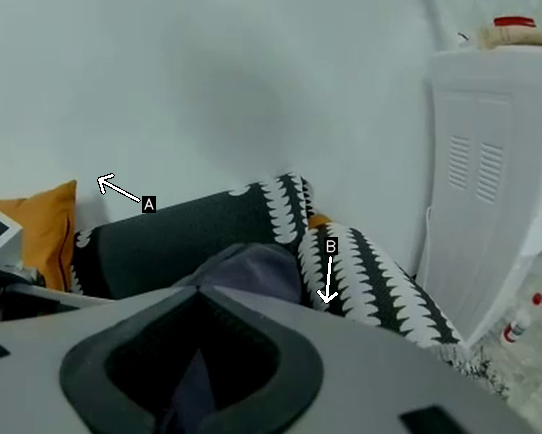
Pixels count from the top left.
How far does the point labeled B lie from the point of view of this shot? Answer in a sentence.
I'd say 13.7 inches.
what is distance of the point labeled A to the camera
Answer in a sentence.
It's 15.0 inches away.
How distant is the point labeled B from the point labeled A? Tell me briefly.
Straight line: 20.5 inches.
